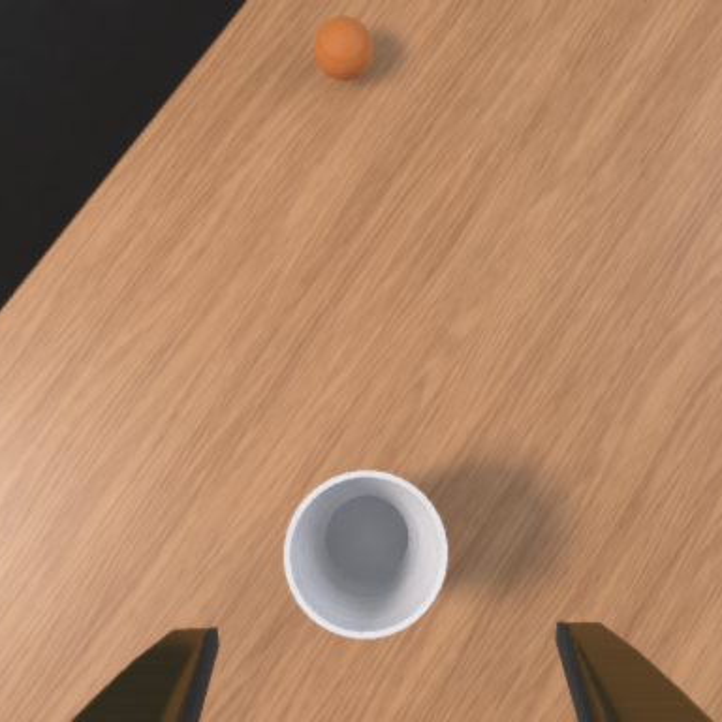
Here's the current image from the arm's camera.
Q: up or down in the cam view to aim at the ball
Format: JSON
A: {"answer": "up"}
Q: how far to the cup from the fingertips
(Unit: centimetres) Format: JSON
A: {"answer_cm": 32.9}
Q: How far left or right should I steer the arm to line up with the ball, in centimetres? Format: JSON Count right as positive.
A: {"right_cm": -2.6}
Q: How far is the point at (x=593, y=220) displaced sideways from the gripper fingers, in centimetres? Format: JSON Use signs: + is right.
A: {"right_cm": 14.1}
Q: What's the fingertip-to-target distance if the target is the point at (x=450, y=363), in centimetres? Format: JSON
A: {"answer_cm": 35.0}
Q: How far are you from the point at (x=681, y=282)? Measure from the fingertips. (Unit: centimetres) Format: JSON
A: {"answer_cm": 42.0}
